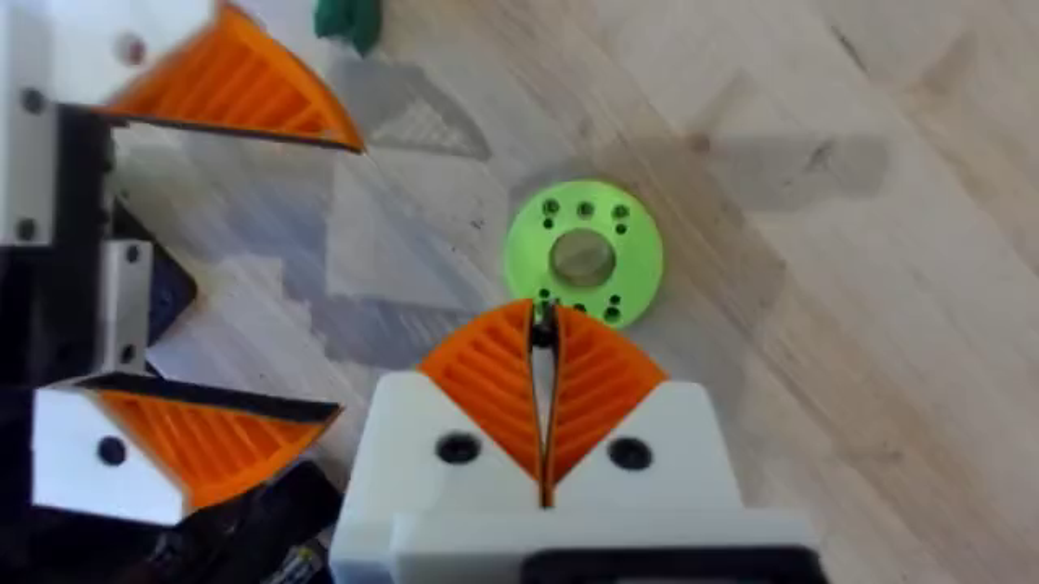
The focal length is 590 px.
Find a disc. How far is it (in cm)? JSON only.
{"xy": [586, 252], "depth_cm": 34.9}
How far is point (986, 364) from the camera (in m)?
0.33
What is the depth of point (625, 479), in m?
0.13
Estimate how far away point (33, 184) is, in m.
0.18
